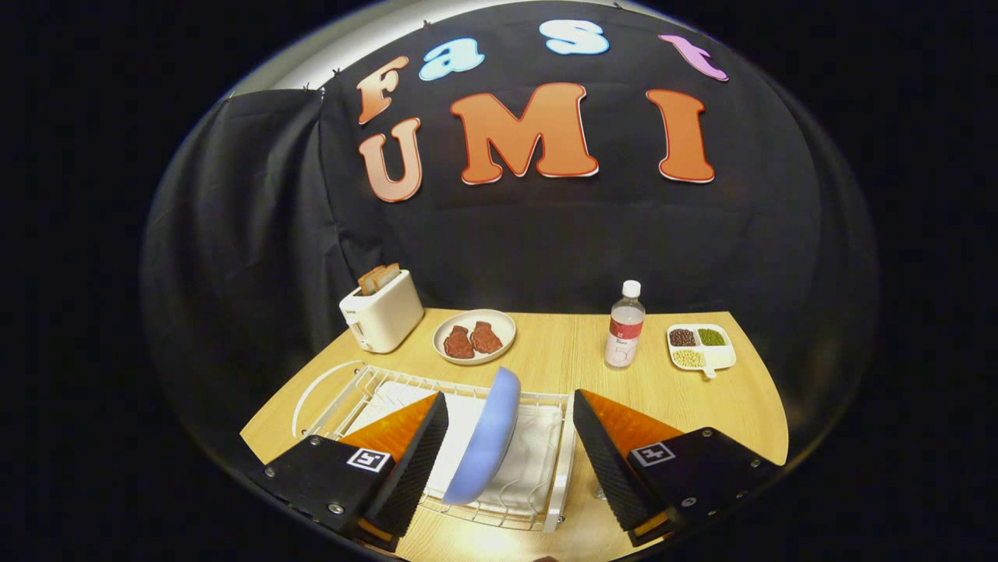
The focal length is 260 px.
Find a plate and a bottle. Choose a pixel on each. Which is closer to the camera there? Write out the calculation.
Plate: at (504, 326), depth ≈ 60.4 cm
Bottle: at (628, 311), depth ≈ 36.3 cm
Comparison: 36.3 < 60.4
Closer to the camera: bottle
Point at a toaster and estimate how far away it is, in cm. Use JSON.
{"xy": [383, 314], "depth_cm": 54.0}
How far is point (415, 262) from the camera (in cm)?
82.7
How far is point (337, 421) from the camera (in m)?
0.356
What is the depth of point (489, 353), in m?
0.518
